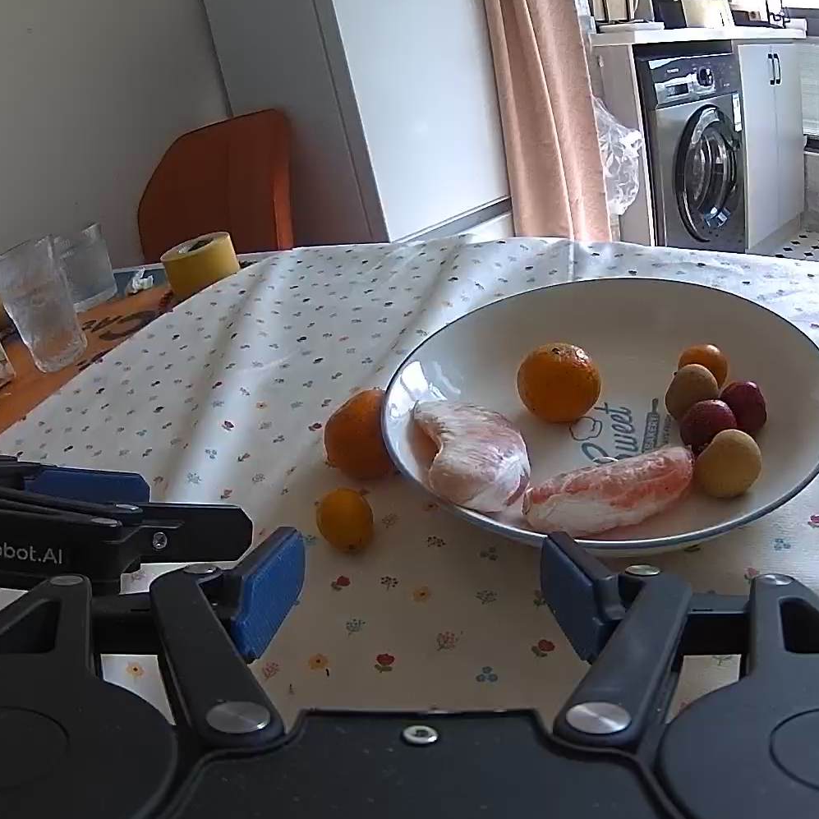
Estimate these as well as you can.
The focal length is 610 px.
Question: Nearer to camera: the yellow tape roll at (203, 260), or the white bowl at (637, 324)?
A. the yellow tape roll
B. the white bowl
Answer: B

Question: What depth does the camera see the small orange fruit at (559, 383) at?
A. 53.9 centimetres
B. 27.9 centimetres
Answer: B

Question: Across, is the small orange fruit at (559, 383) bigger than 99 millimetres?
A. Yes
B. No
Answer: B

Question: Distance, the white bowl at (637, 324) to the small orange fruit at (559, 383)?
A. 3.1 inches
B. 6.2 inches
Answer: A

